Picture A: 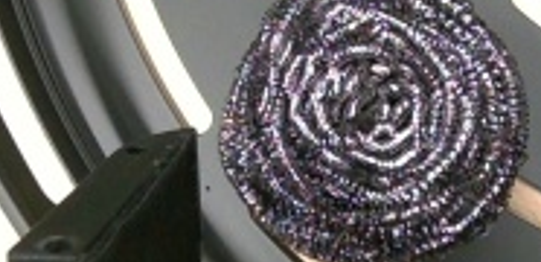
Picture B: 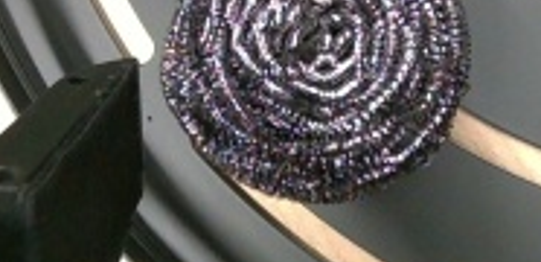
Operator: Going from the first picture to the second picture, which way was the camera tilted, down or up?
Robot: down
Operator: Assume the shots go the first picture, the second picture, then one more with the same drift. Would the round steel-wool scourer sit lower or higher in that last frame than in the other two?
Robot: higher
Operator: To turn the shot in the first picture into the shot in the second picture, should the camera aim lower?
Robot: yes
